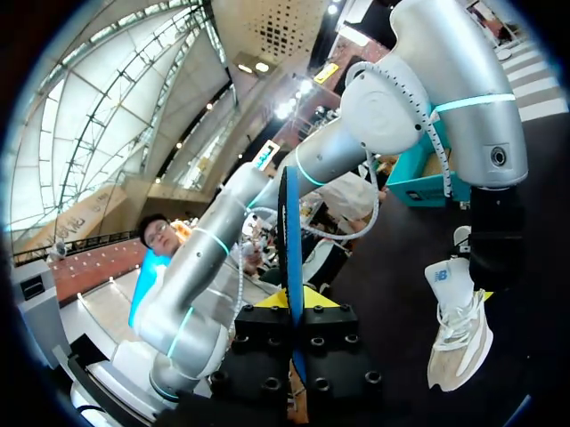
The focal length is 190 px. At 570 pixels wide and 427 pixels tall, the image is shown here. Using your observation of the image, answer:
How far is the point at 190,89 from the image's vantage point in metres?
3.670

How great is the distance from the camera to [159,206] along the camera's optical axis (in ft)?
16.828

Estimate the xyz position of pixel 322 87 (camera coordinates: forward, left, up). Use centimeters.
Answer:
(513.9, -84.6, 441.3)

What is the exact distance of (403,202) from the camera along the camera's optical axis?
71.9cm

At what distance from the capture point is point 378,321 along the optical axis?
47.1 cm

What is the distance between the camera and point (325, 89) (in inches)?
202.58

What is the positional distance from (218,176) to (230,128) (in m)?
1.948

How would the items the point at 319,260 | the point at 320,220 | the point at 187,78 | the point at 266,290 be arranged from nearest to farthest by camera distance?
the point at 266,290 < the point at 319,260 < the point at 320,220 < the point at 187,78

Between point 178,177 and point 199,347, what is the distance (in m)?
6.648

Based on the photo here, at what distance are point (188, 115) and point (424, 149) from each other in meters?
5.952

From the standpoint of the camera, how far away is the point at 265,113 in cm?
614.5

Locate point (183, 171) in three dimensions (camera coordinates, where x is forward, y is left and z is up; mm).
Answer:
(5396, 3904, 1630)

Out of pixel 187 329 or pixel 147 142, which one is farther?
pixel 147 142

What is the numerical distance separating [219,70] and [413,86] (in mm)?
6377

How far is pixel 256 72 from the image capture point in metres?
4.961

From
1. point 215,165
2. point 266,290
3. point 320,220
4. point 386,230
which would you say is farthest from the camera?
point 215,165

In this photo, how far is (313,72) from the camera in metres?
4.985

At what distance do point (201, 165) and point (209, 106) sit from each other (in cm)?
219.8

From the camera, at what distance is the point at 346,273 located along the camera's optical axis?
0.826 meters

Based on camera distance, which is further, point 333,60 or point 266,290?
point 333,60

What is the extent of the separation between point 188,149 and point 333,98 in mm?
5117

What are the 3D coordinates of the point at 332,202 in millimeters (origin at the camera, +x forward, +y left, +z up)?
(1534, -290, 138)

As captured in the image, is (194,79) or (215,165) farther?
(215,165)
